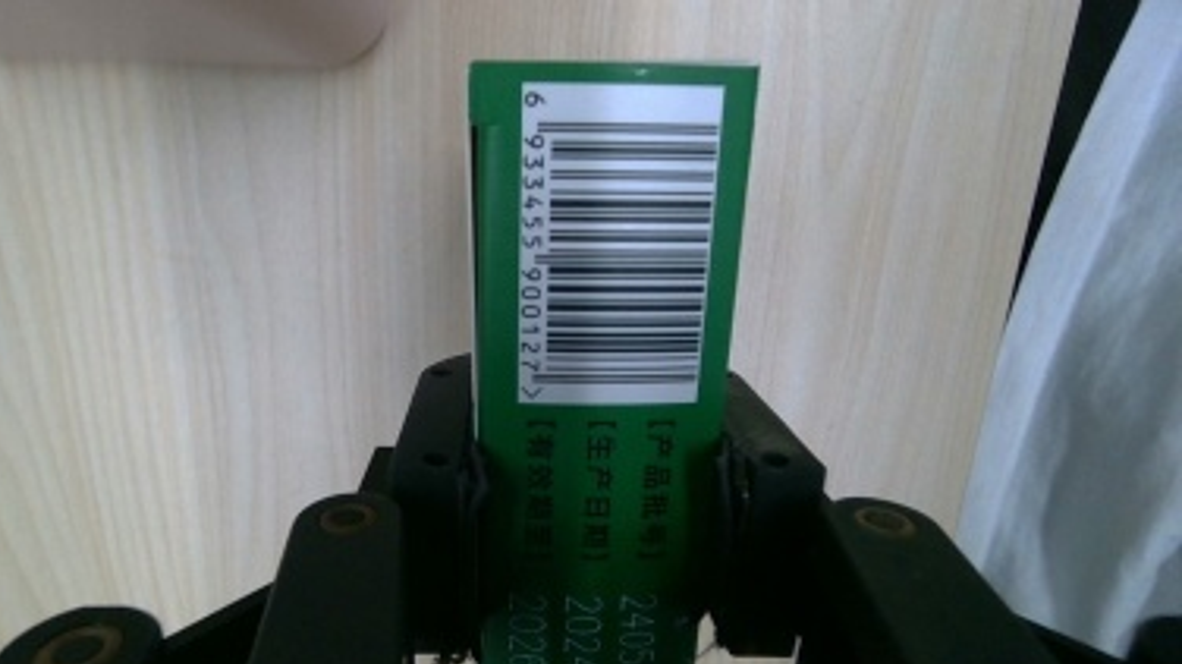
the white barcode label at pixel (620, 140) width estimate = 2.1 cm
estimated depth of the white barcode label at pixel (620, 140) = 7.3 cm
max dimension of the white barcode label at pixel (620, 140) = 3.5 cm
